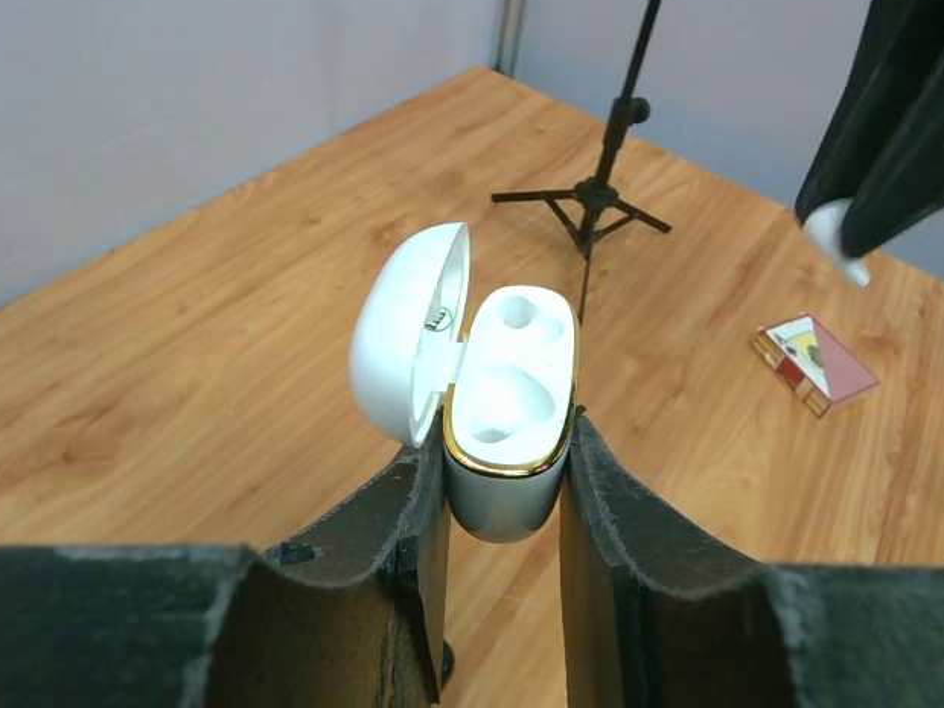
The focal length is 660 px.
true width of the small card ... 8.7 centimeters.
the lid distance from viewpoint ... 10.6 centimeters.
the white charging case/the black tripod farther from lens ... The black tripod.
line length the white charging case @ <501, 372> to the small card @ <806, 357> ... 51.6 centimeters.
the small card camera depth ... 57.0 centimeters.
